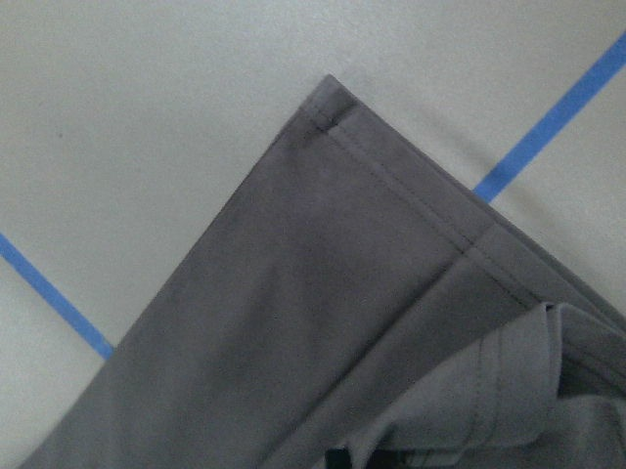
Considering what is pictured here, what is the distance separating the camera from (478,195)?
209mm

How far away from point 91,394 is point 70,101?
0.163m

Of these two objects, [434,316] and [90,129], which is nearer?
[434,316]

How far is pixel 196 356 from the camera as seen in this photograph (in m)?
0.241

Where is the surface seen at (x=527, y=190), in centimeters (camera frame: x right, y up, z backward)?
(9.7, 1.9, -20.5)

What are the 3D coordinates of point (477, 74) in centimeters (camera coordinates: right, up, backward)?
(7.4, 7.2, -20.5)

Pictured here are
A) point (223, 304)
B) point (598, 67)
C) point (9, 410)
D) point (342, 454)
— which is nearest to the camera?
point (342, 454)

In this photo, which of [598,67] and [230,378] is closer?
[598,67]

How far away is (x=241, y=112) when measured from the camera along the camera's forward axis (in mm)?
227

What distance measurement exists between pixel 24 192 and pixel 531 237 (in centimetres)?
26.8

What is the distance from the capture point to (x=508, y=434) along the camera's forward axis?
0.187 m

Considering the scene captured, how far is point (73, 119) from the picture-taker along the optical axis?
0.246 m

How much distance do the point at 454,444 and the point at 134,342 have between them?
0.558 feet

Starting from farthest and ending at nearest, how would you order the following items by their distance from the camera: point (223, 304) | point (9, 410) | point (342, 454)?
point (9, 410), point (223, 304), point (342, 454)

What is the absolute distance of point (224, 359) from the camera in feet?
0.781

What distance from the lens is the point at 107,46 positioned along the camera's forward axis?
0.785 feet

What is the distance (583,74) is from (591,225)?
0.066 metres

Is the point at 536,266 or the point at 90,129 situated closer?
the point at 536,266

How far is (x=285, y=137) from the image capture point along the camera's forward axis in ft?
0.726

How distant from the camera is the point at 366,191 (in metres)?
0.215

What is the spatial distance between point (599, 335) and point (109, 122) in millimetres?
260

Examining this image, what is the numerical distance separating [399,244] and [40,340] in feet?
0.691

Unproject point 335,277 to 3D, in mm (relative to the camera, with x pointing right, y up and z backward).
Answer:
(11, -22, -222)
